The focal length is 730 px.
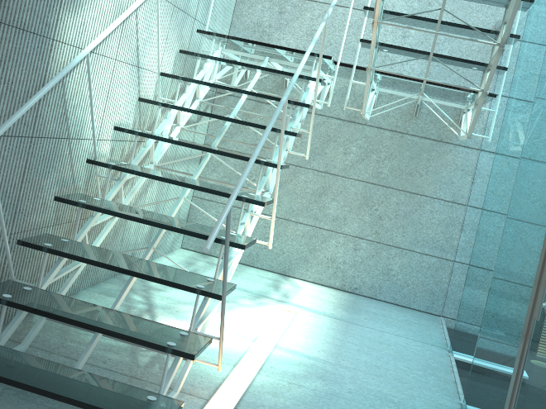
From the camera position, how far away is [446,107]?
17.0 ft

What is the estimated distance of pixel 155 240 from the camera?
123 inches

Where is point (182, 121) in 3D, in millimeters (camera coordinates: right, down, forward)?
(-514, -469, 4126)

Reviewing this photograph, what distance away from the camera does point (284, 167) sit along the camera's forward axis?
341cm

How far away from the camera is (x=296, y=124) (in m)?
4.07

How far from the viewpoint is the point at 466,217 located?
5034 millimetres

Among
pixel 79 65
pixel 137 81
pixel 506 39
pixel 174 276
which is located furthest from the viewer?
pixel 137 81

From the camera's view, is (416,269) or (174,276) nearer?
(174,276)

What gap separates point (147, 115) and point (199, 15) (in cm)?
88

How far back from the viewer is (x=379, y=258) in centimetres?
534

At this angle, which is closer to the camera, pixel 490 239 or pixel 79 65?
pixel 79 65

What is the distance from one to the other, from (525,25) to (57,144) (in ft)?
8.79

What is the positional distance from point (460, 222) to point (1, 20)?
3622 mm

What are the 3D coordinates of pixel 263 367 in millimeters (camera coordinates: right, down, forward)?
(-43, 726, 3363)

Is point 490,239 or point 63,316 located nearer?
point 63,316

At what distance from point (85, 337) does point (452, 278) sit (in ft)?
8.89

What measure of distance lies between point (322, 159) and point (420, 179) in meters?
0.72

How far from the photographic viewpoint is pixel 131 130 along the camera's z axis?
3.45 m

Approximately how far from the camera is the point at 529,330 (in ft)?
7.81

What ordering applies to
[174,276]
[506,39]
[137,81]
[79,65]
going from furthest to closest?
1. [137,81]
2. [506,39]
3. [79,65]
4. [174,276]

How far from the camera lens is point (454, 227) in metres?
5.23

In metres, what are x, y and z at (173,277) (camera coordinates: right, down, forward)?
(-0.38, 0.27, 2.80)

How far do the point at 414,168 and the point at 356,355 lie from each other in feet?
5.94
